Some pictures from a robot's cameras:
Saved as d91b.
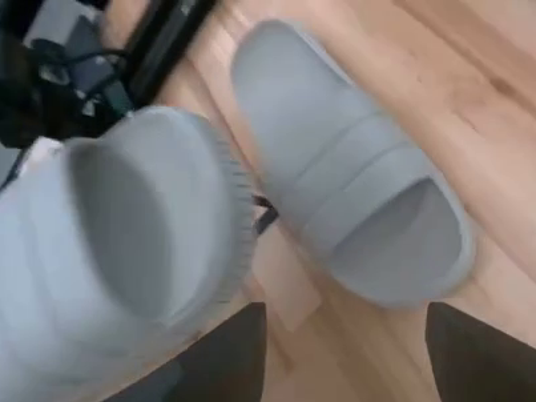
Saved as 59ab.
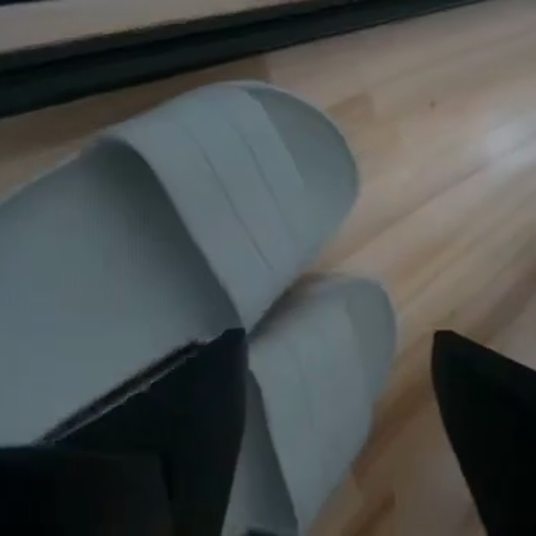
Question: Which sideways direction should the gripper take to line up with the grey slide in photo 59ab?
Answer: left

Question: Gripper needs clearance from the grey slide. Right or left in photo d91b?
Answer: left

